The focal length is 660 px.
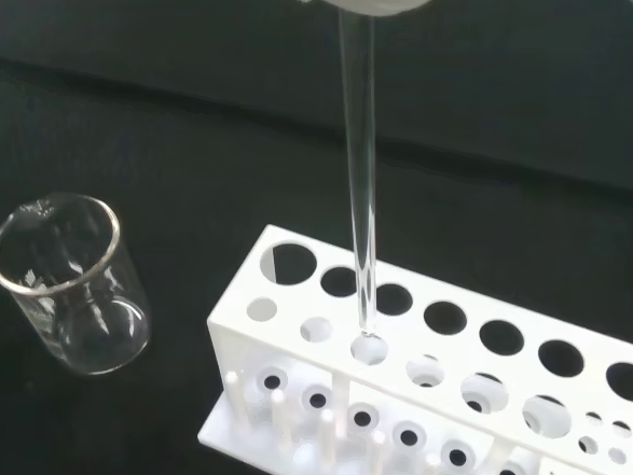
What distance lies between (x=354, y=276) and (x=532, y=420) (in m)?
0.147

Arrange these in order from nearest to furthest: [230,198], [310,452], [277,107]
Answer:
[310,452]
[230,198]
[277,107]

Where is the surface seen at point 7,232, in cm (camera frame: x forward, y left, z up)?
(37.2, 17.3, 0.3)

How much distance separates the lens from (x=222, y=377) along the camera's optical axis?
0.381 m

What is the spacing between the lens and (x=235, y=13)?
67.7 centimetres

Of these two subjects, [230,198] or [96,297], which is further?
[230,198]

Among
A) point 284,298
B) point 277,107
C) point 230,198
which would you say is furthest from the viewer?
point 277,107

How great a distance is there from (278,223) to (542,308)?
0.197 m

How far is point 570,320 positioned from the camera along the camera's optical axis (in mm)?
440

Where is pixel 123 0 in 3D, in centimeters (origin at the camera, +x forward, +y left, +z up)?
(69.4, 20.1, 24.8)

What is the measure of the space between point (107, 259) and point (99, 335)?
0.066 meters

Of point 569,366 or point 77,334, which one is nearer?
point 77,334

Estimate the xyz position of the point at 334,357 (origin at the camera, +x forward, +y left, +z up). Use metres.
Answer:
(0.322, -0.009, -0.059)

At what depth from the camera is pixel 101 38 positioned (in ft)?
2.133

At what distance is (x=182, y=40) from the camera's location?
0.648 metres

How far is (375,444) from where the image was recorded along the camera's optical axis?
1.044 ft

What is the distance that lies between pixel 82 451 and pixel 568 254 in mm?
348

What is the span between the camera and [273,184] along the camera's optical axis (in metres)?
0.523

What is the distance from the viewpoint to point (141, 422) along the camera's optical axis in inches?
15.67

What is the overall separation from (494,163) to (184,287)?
26.4cm

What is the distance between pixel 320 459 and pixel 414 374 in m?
0.081

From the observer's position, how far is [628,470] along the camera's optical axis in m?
0.284
